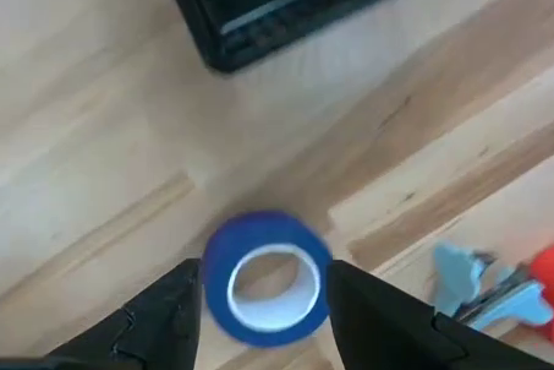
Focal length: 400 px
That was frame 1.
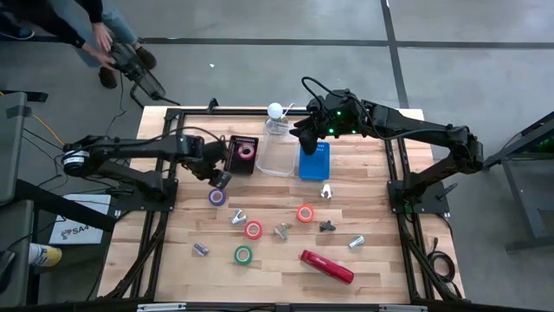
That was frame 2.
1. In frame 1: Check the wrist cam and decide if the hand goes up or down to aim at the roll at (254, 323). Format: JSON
{"value": "down"}
